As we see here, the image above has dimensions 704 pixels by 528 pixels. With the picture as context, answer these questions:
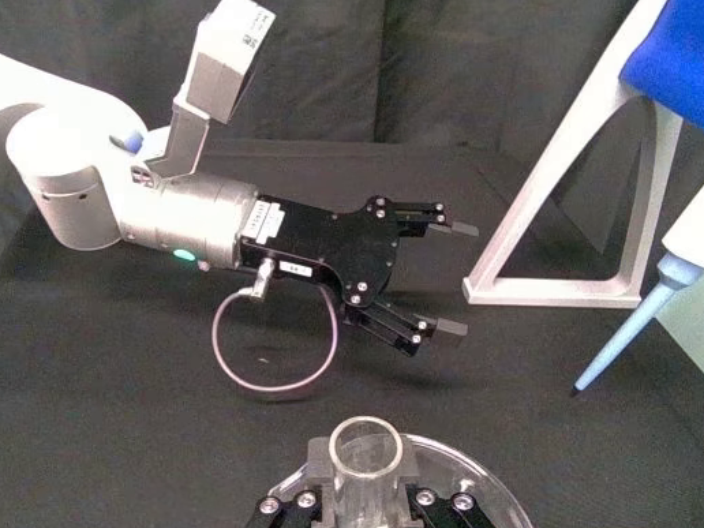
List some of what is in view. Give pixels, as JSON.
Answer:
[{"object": "beaker", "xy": [498, 501]}]

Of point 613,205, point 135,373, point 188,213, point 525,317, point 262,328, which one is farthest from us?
point 613,205

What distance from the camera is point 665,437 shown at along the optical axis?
1.293 ft

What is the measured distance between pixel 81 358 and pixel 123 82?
1.481 feet

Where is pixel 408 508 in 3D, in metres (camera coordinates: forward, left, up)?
(0.139, -0.015, -0.064)

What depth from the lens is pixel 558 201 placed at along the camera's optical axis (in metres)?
0.86

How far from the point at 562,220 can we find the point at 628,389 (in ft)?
0.85

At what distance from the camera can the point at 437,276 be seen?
52.4 centimetres

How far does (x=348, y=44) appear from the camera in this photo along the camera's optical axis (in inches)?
27.23

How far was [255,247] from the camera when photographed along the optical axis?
33.2cm

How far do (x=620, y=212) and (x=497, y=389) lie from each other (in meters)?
0.58

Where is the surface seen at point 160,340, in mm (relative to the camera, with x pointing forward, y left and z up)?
(412, 151, -60)

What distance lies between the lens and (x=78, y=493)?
0.30 m

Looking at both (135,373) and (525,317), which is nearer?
(135,373)

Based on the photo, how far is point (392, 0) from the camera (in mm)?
683

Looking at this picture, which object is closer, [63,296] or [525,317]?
[63,296]

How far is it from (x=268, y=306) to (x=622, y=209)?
652mm

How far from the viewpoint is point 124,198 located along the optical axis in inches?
12.70
